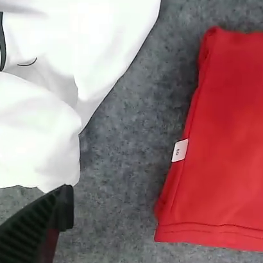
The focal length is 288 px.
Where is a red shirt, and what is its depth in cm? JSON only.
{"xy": [242, 134], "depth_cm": 21.4}
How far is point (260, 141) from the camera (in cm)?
21.8
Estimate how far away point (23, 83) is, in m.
0.165
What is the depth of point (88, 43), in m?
0.196
